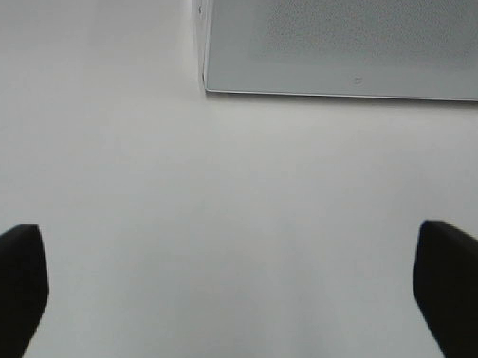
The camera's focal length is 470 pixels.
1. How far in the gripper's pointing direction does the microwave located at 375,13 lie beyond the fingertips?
Approximately 35.8 cm.
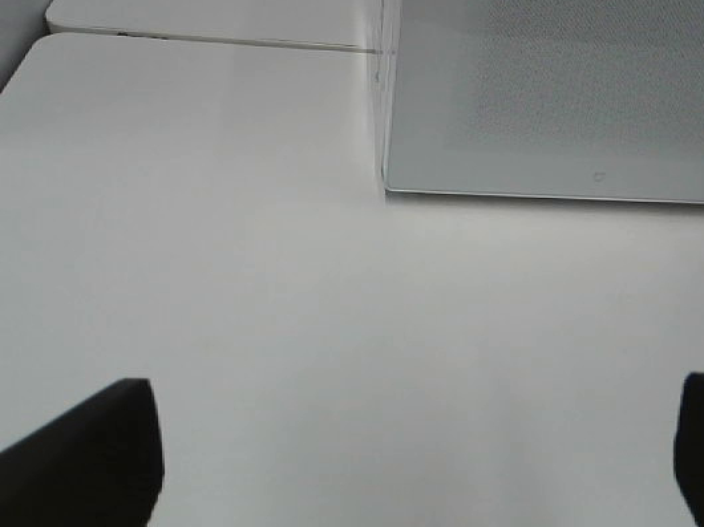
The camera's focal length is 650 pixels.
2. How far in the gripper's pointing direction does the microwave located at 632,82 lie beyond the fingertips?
Approximately 36.8 cm.
